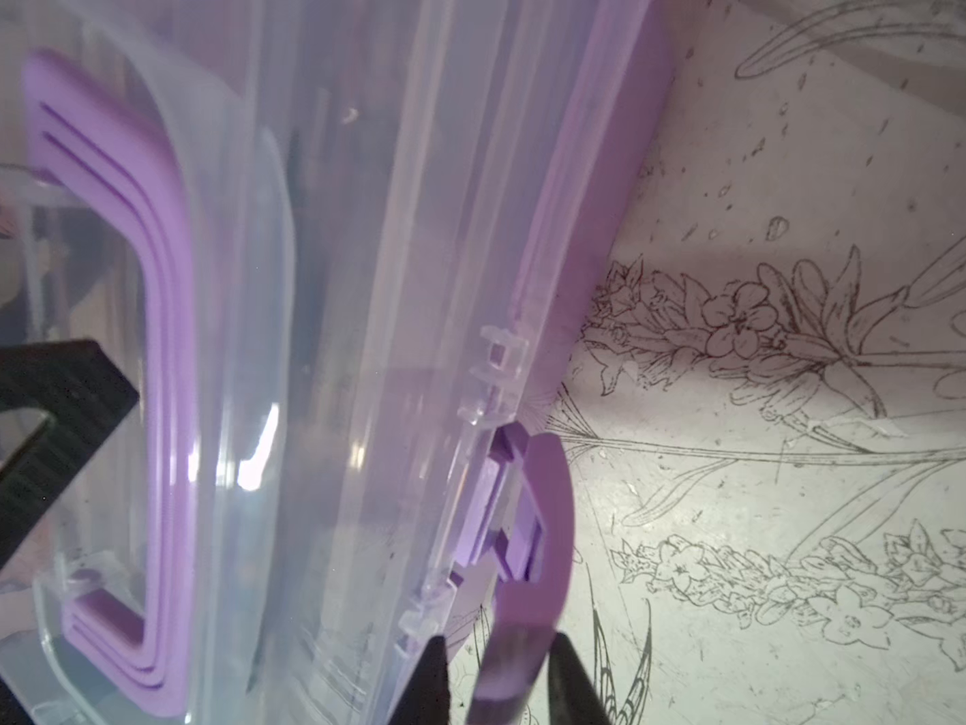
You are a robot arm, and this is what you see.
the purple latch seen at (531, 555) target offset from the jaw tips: 0.7 centimetres right, 1.5 centimetres up and 1.3 centimetres forward
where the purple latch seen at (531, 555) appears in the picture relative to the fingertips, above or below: above
